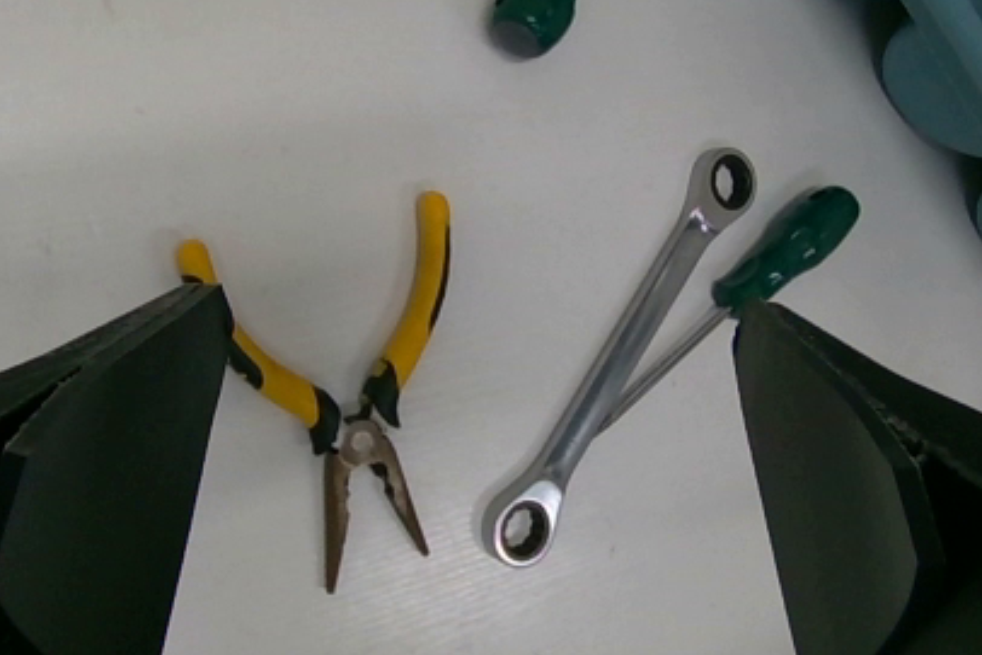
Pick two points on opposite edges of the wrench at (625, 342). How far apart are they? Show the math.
Physical size ≈ 23.2 cm
Edge pixels: (499, 559), (737, 152)
Apparent size = √((737 - 499)² + (559 - 152)²) = 471 px
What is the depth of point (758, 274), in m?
0.479
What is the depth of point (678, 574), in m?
0.467
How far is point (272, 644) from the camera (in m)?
0.362
